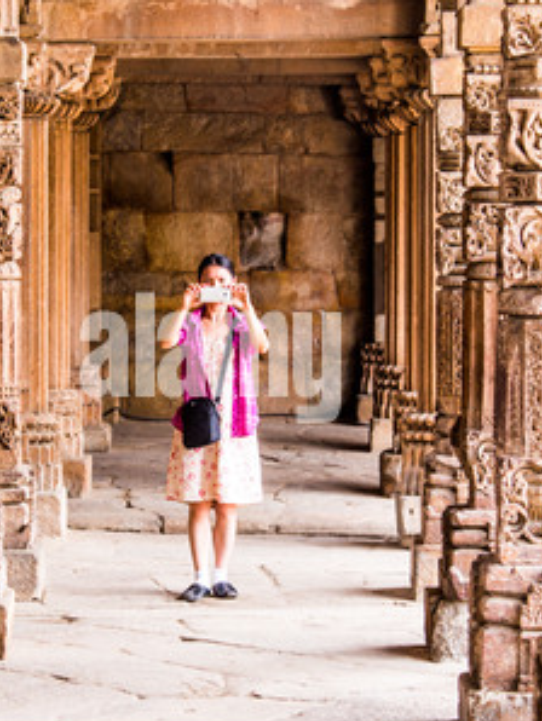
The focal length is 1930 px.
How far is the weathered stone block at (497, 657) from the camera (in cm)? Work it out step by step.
Edge pixels: (494, 624), (494, 689)
True size ≈ 23.8 cm
Size in the image = 689 - 624 = 65 px
Distance from the camera = focal length · true size / size in the image = 1930 · 23.8 / 65 = 706.7 cm
